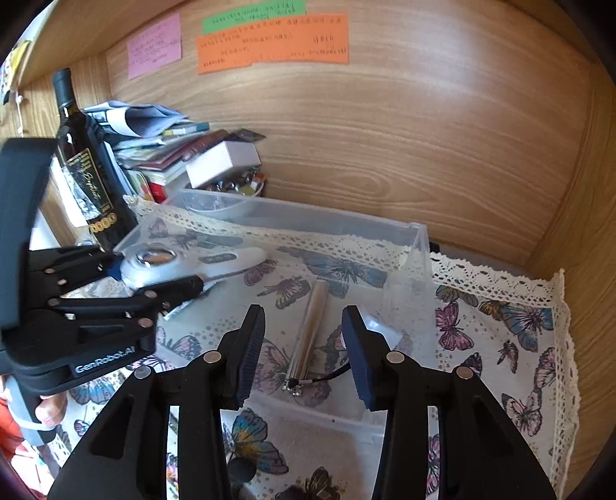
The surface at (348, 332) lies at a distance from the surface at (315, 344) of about 3.5 in.
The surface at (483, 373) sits 5.8 in from the camera.
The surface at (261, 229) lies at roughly 10.4 in from the camera.
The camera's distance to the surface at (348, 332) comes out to 4.1 in.
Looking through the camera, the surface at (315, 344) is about 7.2 in away.
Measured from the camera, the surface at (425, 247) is 6.3 in away.
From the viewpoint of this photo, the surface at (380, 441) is 4.9 in away.
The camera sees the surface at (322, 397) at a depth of 6.1 in.
